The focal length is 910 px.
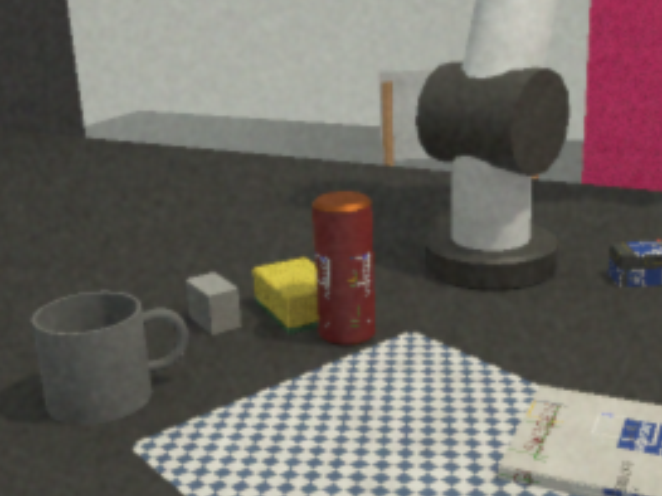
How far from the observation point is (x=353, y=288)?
810 mm

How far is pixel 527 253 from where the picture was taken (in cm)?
94.2

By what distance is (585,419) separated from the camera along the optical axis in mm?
677

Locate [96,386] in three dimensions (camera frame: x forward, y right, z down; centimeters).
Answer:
(70.6, -18.5, 10.9)

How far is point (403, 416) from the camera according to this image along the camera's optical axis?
70.9 cm

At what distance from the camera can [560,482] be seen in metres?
0.608

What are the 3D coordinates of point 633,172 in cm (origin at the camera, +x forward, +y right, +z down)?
(248.5, 80.7, -20.2)

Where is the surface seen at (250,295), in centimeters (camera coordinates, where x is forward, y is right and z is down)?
(95.7, -8.6, 5.1)

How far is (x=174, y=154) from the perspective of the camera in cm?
159.1

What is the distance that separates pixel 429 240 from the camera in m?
0.992

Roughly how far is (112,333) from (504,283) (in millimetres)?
420

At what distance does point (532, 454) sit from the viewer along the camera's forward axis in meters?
0.635

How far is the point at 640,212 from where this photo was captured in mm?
1161
